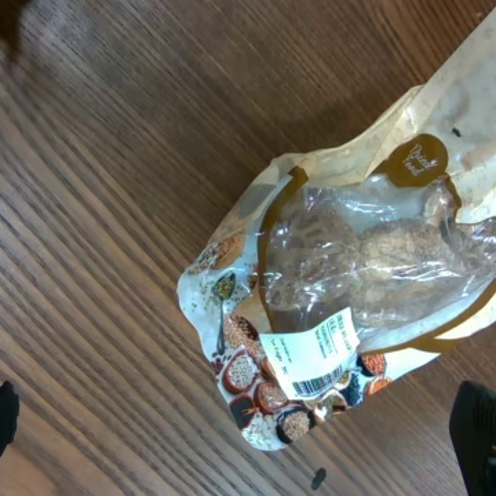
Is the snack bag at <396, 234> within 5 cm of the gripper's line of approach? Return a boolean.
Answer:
False
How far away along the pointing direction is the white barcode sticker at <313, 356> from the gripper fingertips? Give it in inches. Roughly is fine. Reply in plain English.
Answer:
The axial distance from the jaws to the white barcode sticker at <313, 356> is 3 in.
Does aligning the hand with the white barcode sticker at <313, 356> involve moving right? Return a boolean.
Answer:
True
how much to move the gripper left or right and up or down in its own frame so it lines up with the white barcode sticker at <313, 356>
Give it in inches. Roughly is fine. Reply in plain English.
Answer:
To line the gripper up with the white barcode sticker at <313, 356> in its own frame, it should move 1 in right and 2 in down.
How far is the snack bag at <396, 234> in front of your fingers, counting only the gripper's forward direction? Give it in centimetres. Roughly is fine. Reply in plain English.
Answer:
Looking down the gripper's axis, the fingertips are behind the snack bag at <396, 234> by 8 cm.
